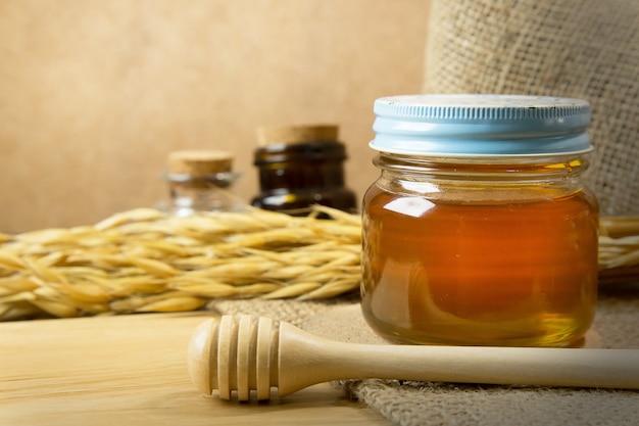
I'm curious how long the blue metal lid at (480, 126) is.
A: 12.9 cm
B: 6.3 cm
Answer:
B
which of the brown glass bottle at (301, 170) and the grooved head of honey dipper at (203, 356) does the camera see from farther away
A: the grooved head of honey dipper
B: the brown glass bottle
Answer:
B
Would a 20 cm slot accommodate the glass honey jar at (480, 222) widthwise?
A: Yes
B: No
Answer:
A
What is the longest measurement of the cork stopper on brown bottle at (297, 134)?
A: 3.4 cm
B: 1.6 cm
Answer:
A
I need the width of the brown glass bottle at (301, 170).
A: 4.6 cm
B: 8.5 cm
Answer:
A
